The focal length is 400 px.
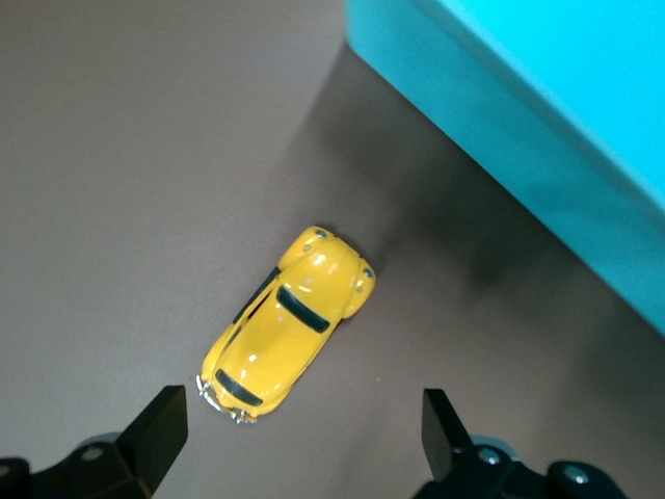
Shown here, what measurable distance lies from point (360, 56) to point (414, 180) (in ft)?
0.24

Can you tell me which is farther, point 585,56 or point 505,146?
point 585,56

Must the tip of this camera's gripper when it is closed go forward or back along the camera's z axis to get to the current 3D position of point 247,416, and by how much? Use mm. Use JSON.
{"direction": "forward", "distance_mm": 58}

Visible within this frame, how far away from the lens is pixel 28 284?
0.718 feet

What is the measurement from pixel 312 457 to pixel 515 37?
0.852 feet

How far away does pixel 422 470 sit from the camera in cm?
23.0

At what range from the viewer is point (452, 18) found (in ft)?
0.39

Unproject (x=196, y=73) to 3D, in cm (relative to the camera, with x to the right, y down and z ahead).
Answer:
(-7.4, -9.6, 21.5)

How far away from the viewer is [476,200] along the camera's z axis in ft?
0.73

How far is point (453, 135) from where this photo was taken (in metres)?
0.21

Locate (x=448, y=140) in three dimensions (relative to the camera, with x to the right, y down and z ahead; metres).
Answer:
(0.062, -0.061, 0.220)

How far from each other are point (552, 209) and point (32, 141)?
0.892 feet

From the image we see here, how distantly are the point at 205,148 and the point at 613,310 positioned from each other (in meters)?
0.25

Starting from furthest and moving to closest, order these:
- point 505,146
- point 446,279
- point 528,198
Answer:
point 446,279 > point 528,198 > point 505,146

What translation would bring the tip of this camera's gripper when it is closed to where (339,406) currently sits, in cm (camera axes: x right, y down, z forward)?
(1.3, 2.9, 6.4)

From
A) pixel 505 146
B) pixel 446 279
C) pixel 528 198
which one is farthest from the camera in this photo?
pixel 446 279

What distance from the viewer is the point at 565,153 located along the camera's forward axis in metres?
0.14

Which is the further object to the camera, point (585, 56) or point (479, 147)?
point (585, 56)

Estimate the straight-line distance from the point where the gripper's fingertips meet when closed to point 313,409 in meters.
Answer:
0.07

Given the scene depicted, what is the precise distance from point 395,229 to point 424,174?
0.112ft

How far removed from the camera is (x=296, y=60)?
216 millimetres

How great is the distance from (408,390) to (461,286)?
2.60 inches

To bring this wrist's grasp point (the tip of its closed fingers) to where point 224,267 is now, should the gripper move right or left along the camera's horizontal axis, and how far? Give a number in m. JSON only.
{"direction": "left", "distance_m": 0.050}

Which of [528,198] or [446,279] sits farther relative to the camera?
[446,279]

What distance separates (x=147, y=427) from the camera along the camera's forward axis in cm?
12.0

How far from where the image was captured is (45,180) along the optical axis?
0.22 meters

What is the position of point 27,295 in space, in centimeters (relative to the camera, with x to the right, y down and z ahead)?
(-16.9, 2.5, 21.9)
